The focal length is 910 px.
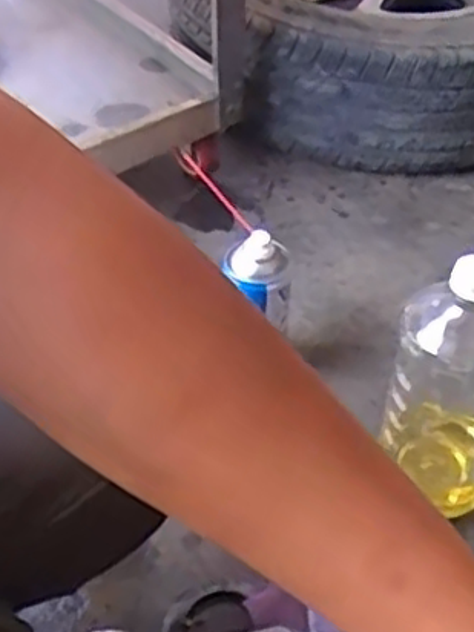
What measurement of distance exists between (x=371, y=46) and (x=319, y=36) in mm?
67

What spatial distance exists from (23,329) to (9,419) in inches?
10.95

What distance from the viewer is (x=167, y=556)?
0.830m

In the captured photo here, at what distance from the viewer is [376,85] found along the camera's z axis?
3.711ft

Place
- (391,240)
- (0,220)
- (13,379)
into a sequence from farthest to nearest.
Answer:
(391,240), (13,379), (0,220)

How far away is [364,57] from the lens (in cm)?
112.5

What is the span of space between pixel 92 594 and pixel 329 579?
1.814 feet

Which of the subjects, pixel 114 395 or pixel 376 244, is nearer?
pixel 114 395

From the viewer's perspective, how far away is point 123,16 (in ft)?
4.265

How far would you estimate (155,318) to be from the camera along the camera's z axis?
266mm

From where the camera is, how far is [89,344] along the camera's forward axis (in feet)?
0.882

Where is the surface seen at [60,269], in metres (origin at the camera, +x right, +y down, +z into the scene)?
(-0.050, -0.013, 0.262)

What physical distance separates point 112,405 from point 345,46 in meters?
0.941

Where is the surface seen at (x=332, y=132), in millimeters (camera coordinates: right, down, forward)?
(125, -241, 1179)

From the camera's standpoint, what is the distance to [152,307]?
265mm

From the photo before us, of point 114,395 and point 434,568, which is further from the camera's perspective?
point 434,568

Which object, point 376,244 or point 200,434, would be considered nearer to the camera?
point 200,434

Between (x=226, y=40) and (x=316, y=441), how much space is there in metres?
0.888

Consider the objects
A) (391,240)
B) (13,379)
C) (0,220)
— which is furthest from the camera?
(391,240)

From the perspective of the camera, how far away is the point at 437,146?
1.196 meters

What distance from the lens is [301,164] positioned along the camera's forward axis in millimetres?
1256

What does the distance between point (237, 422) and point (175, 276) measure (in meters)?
0.048

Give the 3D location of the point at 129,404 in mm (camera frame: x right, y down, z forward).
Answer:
(-32, 26, 275)
